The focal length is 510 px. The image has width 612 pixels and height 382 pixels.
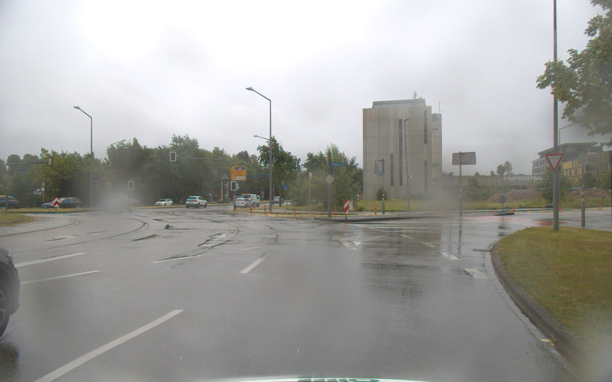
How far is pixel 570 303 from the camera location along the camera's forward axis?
6544 millimetres

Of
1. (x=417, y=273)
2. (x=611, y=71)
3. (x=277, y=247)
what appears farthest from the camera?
(x=611, y=71)

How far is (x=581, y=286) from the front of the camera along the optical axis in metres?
7.76

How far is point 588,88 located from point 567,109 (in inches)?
82.5

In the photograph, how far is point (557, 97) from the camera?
1620 centimetres

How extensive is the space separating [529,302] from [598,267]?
4.02m

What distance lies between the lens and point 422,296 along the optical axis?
24.1 ft

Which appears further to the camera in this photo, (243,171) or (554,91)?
(243,171)

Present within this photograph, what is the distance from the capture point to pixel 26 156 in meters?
19.7

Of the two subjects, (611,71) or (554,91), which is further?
(554,91)

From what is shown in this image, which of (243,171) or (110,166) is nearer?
(243,171)

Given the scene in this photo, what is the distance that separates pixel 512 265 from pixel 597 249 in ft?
17.4

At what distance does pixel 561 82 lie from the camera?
16363 millimetres

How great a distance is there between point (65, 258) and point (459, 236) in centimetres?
2931

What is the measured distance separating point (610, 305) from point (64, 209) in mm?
51971

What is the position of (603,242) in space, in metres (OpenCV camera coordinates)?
(8.98, 1.59, 15.79)

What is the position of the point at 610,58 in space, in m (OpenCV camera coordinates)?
(8.00, -3.30, 13.76)

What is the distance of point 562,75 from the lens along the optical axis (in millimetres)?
15849

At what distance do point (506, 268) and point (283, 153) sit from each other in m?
70.7

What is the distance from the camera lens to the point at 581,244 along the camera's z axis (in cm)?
1473

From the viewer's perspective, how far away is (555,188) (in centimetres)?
6815

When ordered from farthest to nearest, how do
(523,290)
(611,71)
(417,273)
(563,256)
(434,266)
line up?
(611,71) > (563,256) > (434,266) > (417,273) > (523,290)

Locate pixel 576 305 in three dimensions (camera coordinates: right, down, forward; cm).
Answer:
(331, 140, 640)
